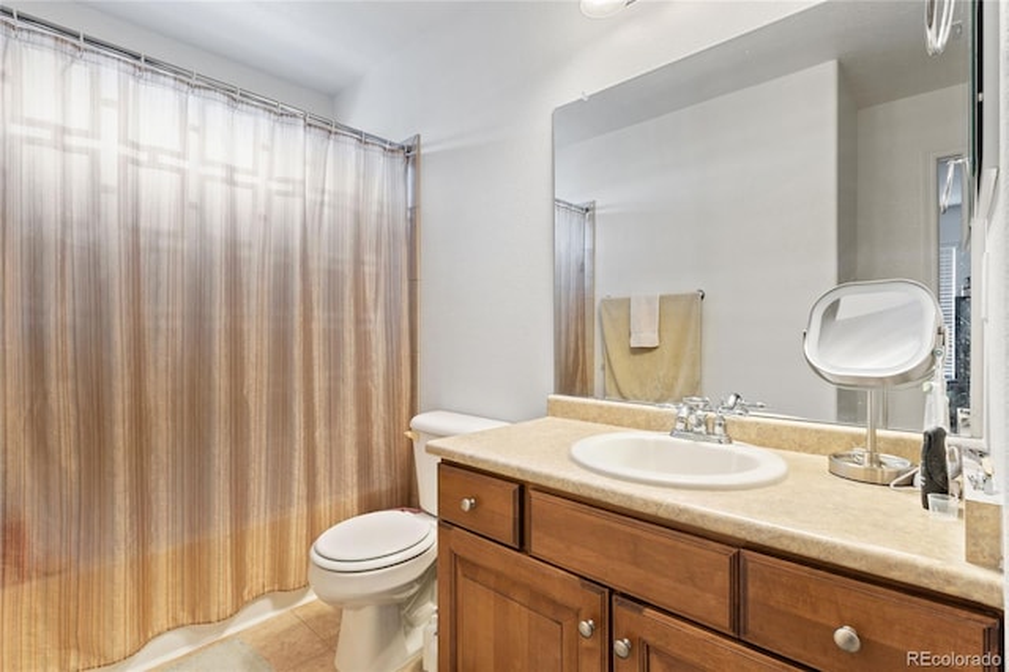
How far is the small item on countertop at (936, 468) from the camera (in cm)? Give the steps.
Edges: (924, 430), (928, 509)
True span ≈ 13.0 cm
Span in the image = √((928 - 924)² + (509 - 430)²) = 79 px
Focal length ≈ 440 px
Distance = focal length × true span / span in the image = 440 × 13.0 / 79 = 72.4 cm
